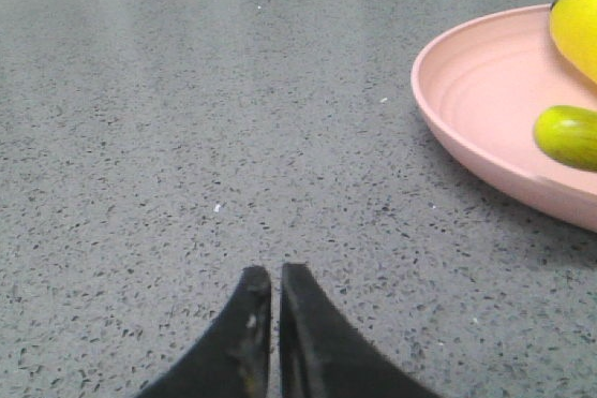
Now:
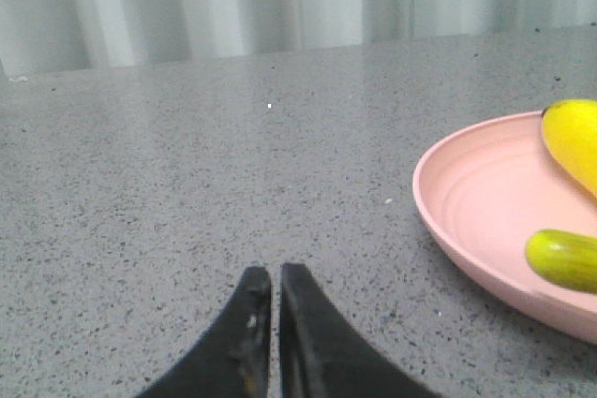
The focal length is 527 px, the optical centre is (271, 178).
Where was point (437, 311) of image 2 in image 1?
[432, 204]
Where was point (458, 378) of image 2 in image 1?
[451, 266]
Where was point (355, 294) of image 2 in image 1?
[346, 190]
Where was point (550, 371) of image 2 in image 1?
[547, 260]
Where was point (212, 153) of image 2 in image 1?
[198, 55]
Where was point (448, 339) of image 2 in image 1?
[442, 231]
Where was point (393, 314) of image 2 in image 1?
[386, 208]
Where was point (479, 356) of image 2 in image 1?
[474, 246]
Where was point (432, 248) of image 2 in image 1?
[428, 145]
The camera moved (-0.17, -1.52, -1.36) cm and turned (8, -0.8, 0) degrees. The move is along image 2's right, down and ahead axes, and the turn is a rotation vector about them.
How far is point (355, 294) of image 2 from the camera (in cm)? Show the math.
Match in image 1: (346, 190)
Lens distortion: small
Corrected for the turn = (346, 190) rotated by (-8, 0.8, 0) degrees = (355, 264)
Shift in y = 264 - 294 = -30 px
Pixels from centre = 264 - 178 = 86 px
Depth = (focal length · move down - pixels from centre · move ahead) / shift = (527 · (-1.52) - 86 · (-1.36)) / (-30) = (-801.04 - (-116.96)) / (-30) = -684.08 / (-30) = 22.8 cm
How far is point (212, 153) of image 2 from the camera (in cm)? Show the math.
Match in image 1: (198, 55)
Lens distortion: small
Corrected for the turn = (198, 55) rotated by (-8, 0.8, 0) degrees = (207, 131)
Shift in y = 131 - 153 = -22 px
Pixels from centre = 131 - 178 = -47 px
Depth = (focal length · move down - pixels from centre · move ahead) / shift = (527 · (-1.52) - (-47) · (-1.36)) / (-22) = (-801.04 - 63.92) / (-22) = -864.96 / (-22) = 39.3 cm
